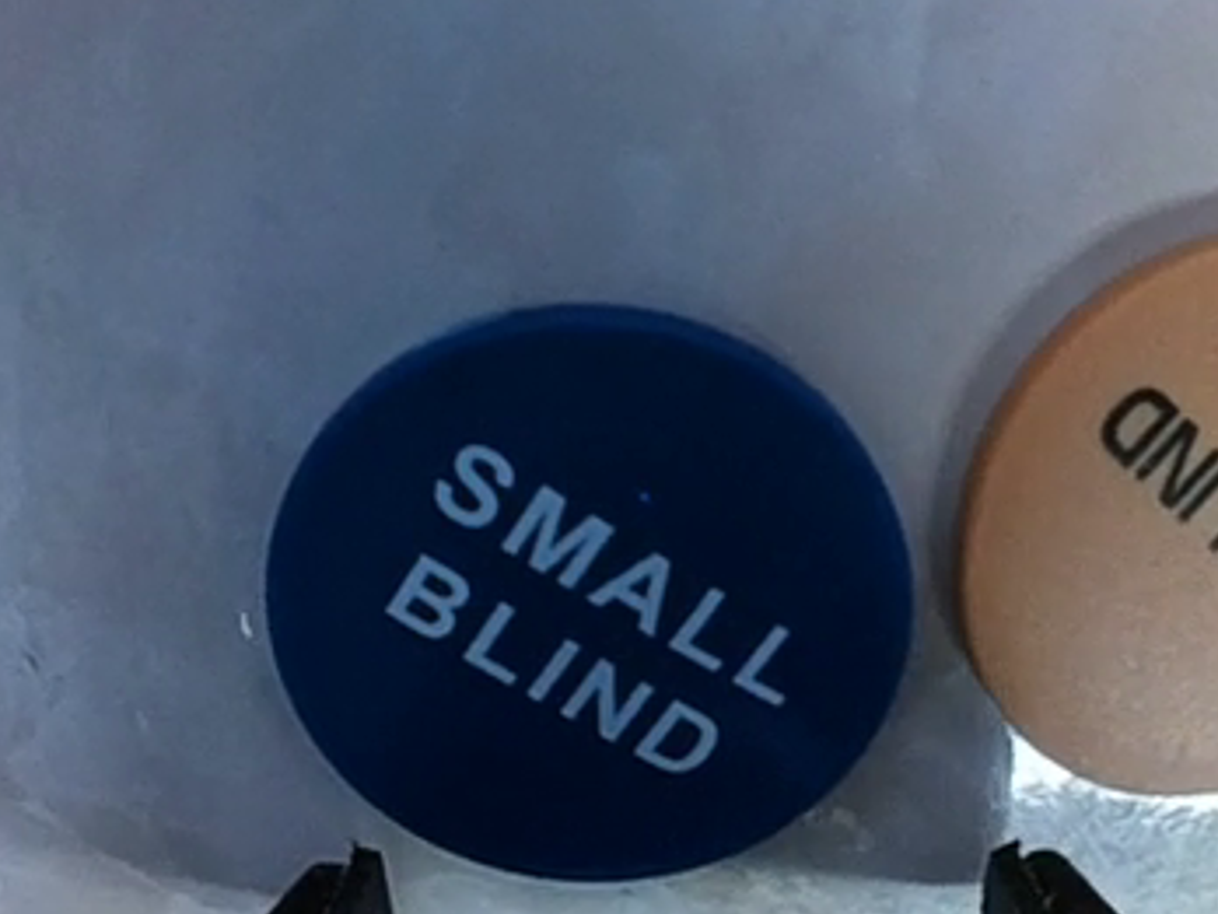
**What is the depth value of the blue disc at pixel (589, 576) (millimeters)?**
88 millimeters

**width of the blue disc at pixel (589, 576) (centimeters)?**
4.8 centimeters

